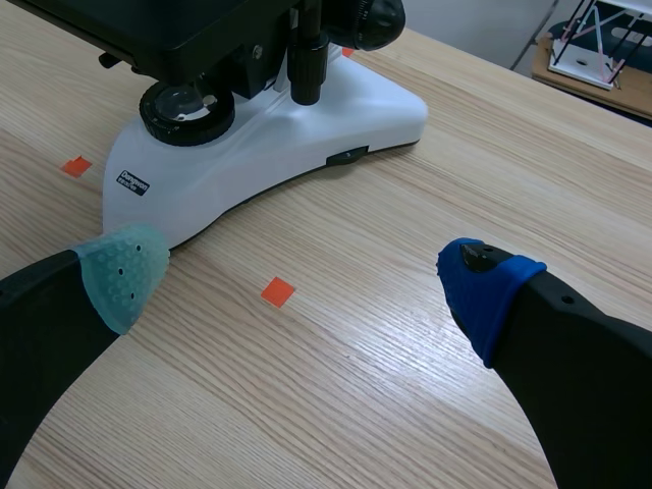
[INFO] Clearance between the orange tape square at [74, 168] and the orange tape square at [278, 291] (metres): 0.196 metres
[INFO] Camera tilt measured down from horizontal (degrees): 58 deg
